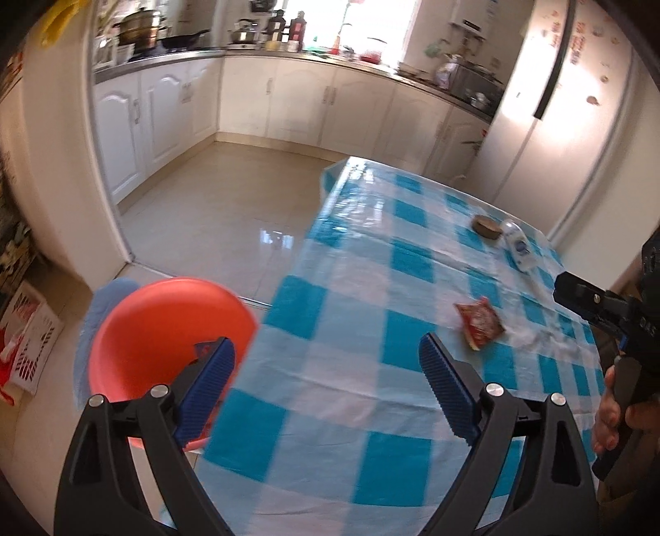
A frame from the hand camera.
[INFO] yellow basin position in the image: Not visible
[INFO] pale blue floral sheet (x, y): Not in this picture
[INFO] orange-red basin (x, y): (164, 313)
